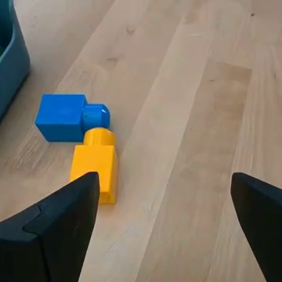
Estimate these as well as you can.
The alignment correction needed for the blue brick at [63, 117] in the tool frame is 7.6cm left and 0.3cm up.
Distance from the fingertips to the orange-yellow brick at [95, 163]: 9.3cm.
